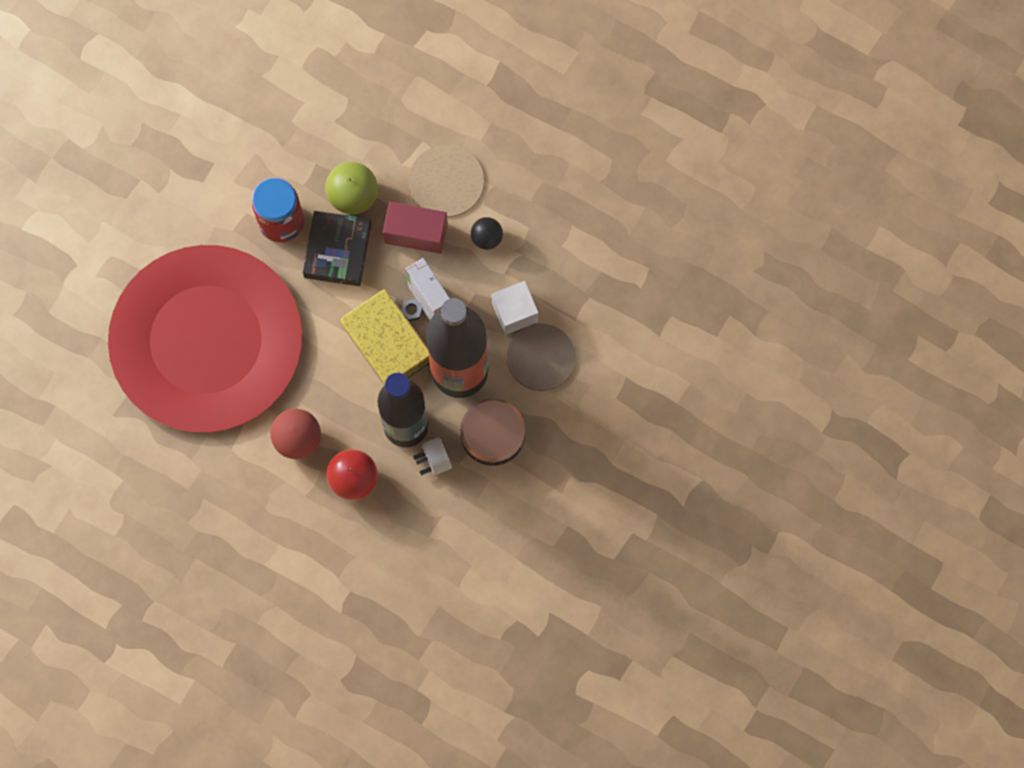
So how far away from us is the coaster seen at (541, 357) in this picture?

Somewhere near 3.27m.

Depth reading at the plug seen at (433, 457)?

I'd say 3.20m.

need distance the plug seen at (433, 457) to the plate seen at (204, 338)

Roughly 0.35m in a straight line.

